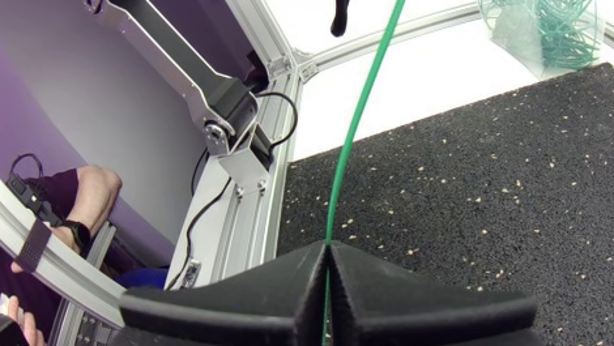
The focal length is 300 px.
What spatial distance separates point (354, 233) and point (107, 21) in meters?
0.405

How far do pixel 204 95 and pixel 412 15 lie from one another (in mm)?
565

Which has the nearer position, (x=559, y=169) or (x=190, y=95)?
(x=559, y=169)

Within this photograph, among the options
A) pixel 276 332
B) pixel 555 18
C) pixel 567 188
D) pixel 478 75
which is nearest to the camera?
pixel 276 332

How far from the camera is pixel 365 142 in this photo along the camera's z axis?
1.389 ft

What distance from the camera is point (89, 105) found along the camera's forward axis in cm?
118.1

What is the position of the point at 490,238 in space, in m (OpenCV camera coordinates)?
(0.172, 0.063, 0.237)

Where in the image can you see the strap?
(354, 123)

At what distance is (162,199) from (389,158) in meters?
1.474

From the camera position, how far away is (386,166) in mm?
371

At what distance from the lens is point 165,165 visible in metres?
1.608

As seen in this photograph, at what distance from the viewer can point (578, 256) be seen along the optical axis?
6.80 inches

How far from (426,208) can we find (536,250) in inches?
5.03

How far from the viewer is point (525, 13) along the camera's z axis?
293 millimetres

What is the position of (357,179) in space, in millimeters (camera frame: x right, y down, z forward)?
(65, 8, 379)

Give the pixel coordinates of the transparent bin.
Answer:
(538, 8)

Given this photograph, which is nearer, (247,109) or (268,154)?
(247,109)

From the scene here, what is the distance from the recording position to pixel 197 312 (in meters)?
0.039

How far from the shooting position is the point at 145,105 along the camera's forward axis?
1575mm
